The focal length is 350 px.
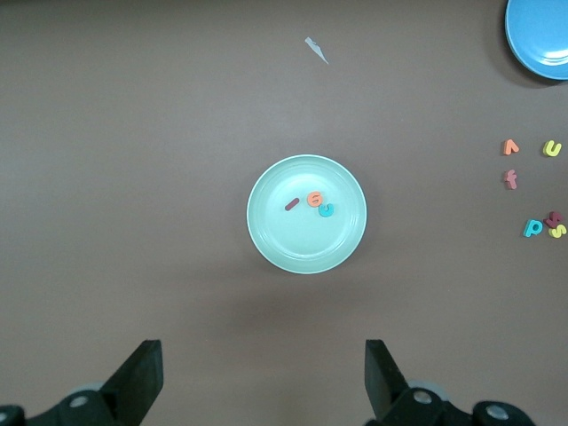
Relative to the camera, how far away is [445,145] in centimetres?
58.3

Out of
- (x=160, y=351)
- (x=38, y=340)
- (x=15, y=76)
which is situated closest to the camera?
(x=160, y=351)

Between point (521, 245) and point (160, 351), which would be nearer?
point (160, 351)

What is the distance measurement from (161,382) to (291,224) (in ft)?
1.442

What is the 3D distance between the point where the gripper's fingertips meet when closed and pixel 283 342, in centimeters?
47.8

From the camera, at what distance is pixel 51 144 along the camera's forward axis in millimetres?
572

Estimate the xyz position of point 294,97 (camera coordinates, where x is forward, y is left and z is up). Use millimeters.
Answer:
(571, -12, 199)

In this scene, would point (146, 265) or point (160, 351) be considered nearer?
point (160, 351)

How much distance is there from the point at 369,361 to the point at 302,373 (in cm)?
52.7

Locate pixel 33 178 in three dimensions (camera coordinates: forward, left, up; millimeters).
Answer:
(577, 430, 65)

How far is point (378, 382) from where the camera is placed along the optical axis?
0.127m

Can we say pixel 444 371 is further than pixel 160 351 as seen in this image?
Yes

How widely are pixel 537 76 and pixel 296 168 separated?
43.3cm

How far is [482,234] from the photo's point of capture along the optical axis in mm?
600

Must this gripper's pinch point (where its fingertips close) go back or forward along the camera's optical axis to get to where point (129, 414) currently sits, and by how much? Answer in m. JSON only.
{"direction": "back", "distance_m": 0.046}

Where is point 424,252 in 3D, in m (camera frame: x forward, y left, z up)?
(0.602, -0.242, -0.062)

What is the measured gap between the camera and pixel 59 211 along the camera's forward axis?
584 mm

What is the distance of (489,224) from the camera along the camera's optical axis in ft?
1.963

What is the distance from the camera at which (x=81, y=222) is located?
58.6cm

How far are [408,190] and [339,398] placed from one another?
1.304 feet

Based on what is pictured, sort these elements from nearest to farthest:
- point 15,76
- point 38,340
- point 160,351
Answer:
point 160,351
point 15,76
point 38,340

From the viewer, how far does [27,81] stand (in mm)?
561

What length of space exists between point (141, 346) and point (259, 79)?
1.680ft

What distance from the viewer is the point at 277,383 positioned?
0.622 m

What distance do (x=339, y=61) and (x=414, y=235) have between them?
32.1 centimetres

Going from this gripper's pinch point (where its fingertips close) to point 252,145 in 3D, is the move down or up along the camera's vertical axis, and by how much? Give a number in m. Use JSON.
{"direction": "up", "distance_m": 0.181}

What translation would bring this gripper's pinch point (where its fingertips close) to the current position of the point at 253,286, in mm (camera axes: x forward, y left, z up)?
(438, 48, -59)
